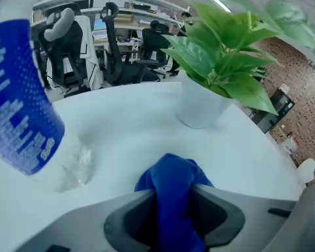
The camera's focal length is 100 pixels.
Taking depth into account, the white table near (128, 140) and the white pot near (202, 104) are 0.128 m apart.
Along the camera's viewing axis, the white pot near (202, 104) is 0.145 m out.
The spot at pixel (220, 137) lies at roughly 0.189 m from the camera.
